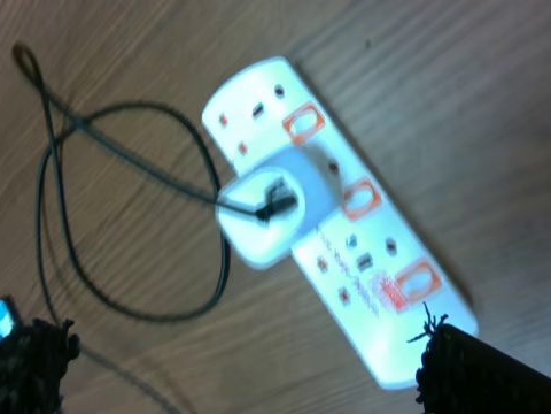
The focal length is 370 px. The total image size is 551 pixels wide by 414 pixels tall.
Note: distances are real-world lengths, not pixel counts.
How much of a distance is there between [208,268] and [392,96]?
0.18 metres

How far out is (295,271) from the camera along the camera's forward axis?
264 mm

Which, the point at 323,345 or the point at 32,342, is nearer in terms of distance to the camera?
the point at 32,342

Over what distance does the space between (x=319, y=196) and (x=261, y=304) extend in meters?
0.12

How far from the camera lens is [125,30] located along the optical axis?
0.941 ft

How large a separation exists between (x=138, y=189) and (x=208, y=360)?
154mm

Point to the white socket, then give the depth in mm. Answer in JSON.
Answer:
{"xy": [344, 246], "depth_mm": 220}

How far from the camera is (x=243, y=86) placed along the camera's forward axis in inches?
9.01

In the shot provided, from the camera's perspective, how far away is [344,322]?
22.8cm

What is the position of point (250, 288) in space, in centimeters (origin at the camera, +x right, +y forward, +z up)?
(-1.9, 27.9, -6.1)

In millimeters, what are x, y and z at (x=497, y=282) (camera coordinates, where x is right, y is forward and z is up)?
(125, 218, -42)

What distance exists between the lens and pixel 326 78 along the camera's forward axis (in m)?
0.23

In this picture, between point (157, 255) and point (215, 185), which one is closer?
point (215, 185)

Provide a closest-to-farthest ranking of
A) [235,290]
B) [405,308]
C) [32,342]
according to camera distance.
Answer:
[32,342] < [405,308] < [235,290]

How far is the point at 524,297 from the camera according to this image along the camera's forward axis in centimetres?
21.4

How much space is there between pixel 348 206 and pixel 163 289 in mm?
181

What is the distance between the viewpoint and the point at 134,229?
31.5cm

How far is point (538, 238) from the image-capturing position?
0.679 feet
